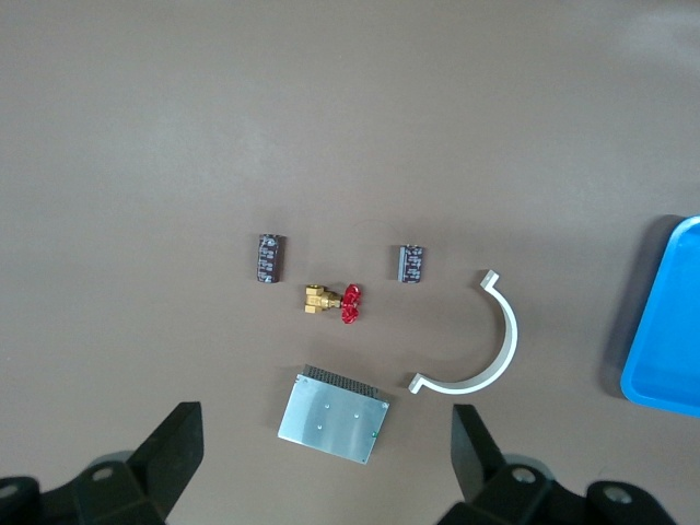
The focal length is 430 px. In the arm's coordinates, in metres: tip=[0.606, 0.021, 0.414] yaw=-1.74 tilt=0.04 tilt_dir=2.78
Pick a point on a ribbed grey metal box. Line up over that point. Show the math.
Ribbed grey metal box: pixel (334, 415)
Going straight down, the gripper lands at: (348, 273)
Offset right in the picture ~ -0.022 m
Offset up in the picture ~ -0.189 m
Picture right, in the arm's axes = (cos(yaw), sin(yaw)) = (cos(-1.74), sin(-1.74)) = (-0.168, -0.986)
Picture up, in the arm's axes = (-sin(yaw), cos(yaw)) = (0.986, -0.168)
Move = offset right * picture right + offset up * picture up = -0.022 * (-0.168, -0.986) + (-0.189) * (0.986, -0.168) = (-0.183, 0.053) m
Target = tip + move = (0.606, 0.021) + (-0.183, 0.053) = (0.423, 0.074) m
Length of the move = sqrt((-0.183)**2 + 0.053**2) = 0.191 m
Lined up before the move (within 0.02 m)? 0.191 >= 0.02, so no
